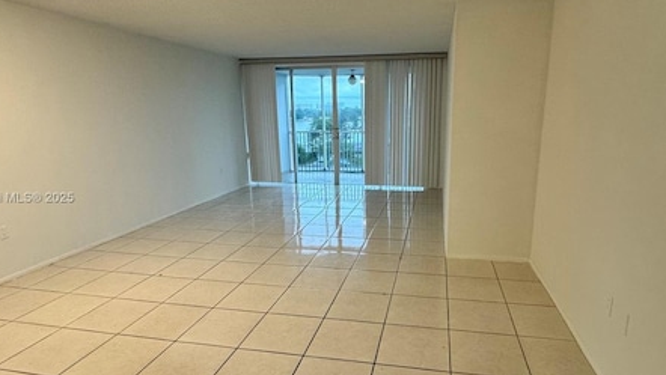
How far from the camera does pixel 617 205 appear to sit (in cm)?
176

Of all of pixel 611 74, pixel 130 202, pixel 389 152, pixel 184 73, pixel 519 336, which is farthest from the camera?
pixel 389 152

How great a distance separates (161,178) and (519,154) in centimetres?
416

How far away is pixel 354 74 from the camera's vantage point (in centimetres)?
706

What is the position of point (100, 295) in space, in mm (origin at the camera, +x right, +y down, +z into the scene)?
(-1688, 799, 3036)

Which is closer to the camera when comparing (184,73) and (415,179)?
(184,73)

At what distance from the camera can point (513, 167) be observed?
321 cm

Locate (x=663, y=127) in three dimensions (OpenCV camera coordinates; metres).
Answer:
(1.24, -0.23, 1.40)

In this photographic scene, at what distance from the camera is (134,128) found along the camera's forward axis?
4684mm

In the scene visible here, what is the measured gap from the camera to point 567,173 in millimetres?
2440

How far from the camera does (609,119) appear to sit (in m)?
1.88

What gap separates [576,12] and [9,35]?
4.14 metres

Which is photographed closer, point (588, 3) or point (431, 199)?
point (588, 3)

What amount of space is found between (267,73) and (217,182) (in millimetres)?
2072

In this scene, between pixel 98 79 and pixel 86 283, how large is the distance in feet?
6.83

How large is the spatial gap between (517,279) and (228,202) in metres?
4.30

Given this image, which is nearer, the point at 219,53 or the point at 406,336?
the point at 406,336

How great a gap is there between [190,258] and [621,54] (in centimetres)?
354

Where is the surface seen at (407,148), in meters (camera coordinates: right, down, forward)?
(1.27, -0.65, 6.59)

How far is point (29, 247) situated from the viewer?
140 inches

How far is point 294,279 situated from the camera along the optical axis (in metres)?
3.19

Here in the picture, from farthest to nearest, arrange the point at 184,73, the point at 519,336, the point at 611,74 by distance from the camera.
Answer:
the point at 184,73
the point at 519,336
the point at 611,74

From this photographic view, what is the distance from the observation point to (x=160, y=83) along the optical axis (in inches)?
199
